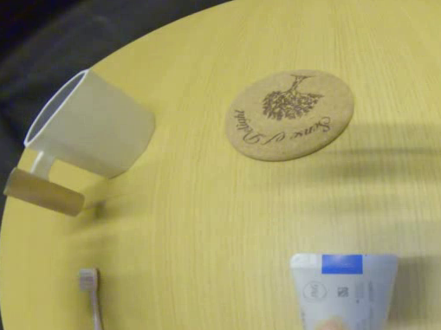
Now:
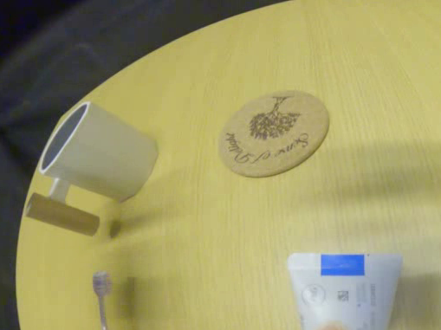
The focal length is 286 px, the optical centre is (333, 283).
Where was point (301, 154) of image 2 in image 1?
[321, 139]
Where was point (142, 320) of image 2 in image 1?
[129, 312]
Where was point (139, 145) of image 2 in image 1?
[138, 120]
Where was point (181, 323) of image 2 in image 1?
[172, 317]
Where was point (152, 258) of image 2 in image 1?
[141, 244]
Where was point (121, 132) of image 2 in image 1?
[121, 105]
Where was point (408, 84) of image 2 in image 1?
[434, 76]
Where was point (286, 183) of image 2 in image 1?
[299, 167]
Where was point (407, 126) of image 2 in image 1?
[433, 118]
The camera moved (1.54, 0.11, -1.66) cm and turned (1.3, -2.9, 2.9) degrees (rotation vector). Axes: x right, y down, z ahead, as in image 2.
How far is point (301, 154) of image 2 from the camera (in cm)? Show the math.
In image 1: (321, 139)
Lens distortion: too large to triangulate
Depth ≈ 17.9 cm
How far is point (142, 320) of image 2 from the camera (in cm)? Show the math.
In image 1: (129, 312)
Lens distortion: too large to triangulate
Depth ≈ 20.1 cm
